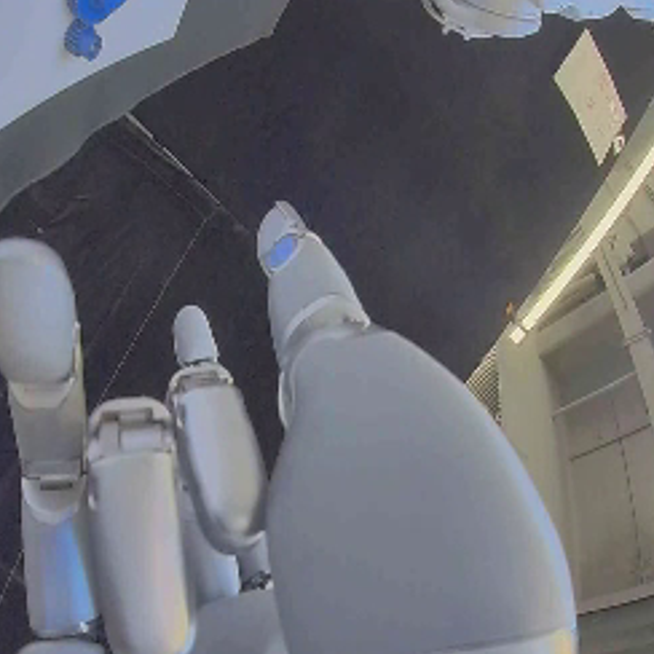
[request] Guess how far the spot at (215, 95) is from the lens. Round it.
[reply] Around 35in.
[request] The spot at (138, 79) — depth? Round it.
[reply] The camera is 13in from the spot at (138, 79).
[request] What's the z-distance of the spot at (245, 309) from the camera? Round it.
[reply] The spot at (245, 309) sits about 37in away.
[request] The spot at (202, 250) is how far from the camera? Round it.
[reply] About 35in from the camera.
[request] depth from camera for the spot at (569, 113)
Round it.
[reply] Somewhere near 38in.
[request] Say the depth of the spot at (328, 100). Round it.
[reply] Estimated at 36in.
